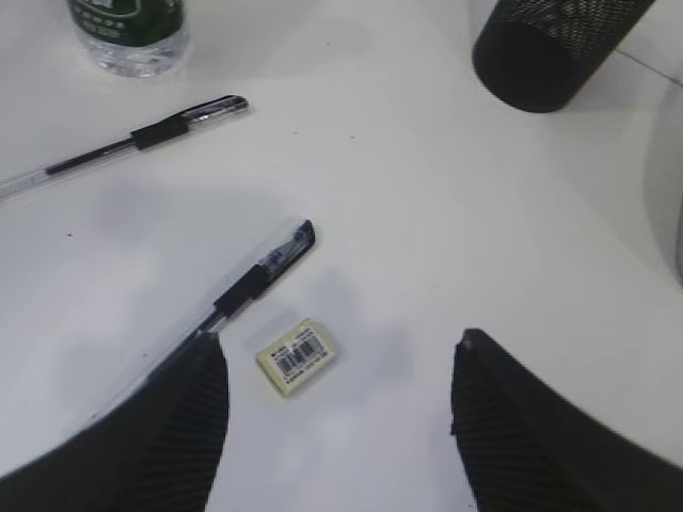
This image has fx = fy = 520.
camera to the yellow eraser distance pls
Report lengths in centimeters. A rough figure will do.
25

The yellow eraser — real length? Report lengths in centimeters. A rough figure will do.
3

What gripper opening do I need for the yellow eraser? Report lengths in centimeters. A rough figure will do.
2

